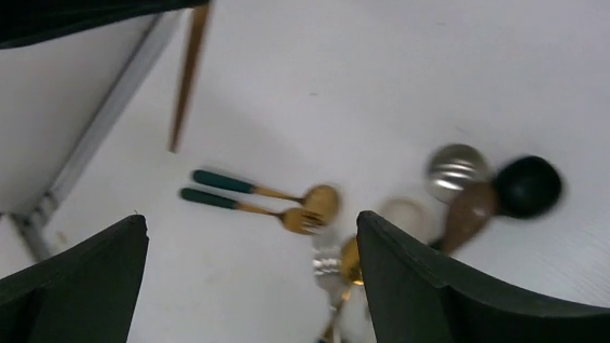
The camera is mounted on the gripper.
1. Could you estimate how far the silver utensil @ (455,166) is from the camera? Use a full sentence.
Relative to the camera, the silver utensil @ (455,166) sits at a depth of 34 cm.
2. How far left or right should I steer the arm to line up with the silver utensil @ (455,166)? Use a full sentence.
The lateral move that lines the hand up with the silver utensil @ (455,166) is 16 cm to the right.
